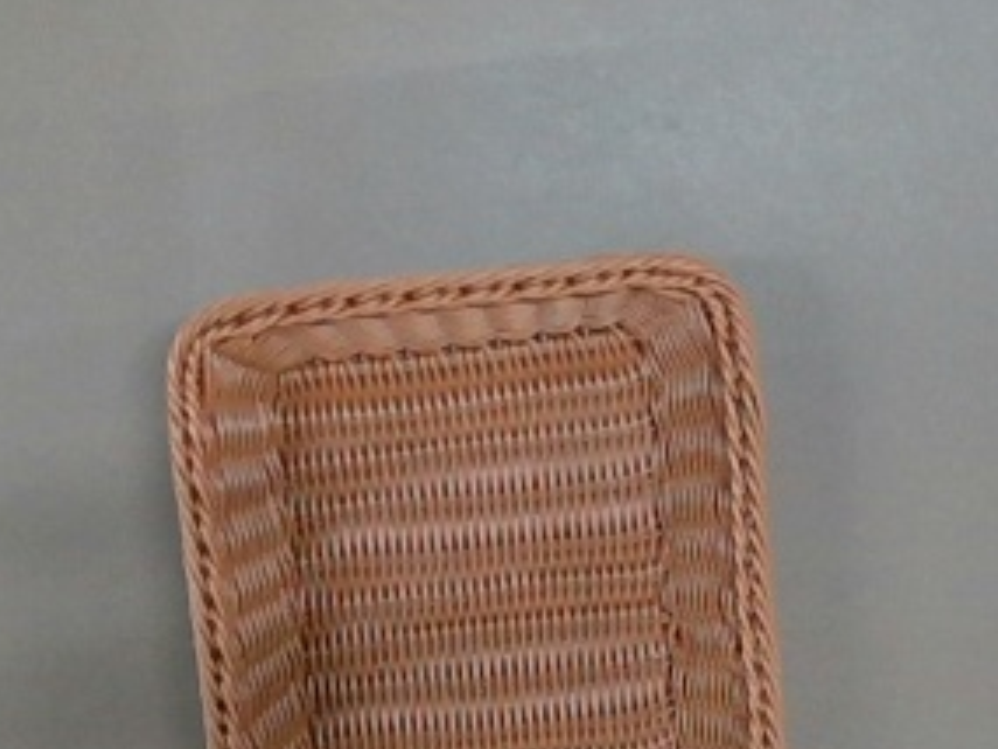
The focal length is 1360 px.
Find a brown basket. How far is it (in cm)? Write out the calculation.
Pixel: (470, 495)
Endpoints: (204, 691), (772, 634)
Size in pixels = √((772 − 204)² + (691 − 634)²) = 571 px
True size ≈ 23.9 cm
Depth = focal length × true size / size in pixels = 1360 × 23.9 / 571 = 56.9 cm
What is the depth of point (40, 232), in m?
0.611
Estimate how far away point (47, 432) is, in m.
0.618
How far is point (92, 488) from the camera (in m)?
0.620
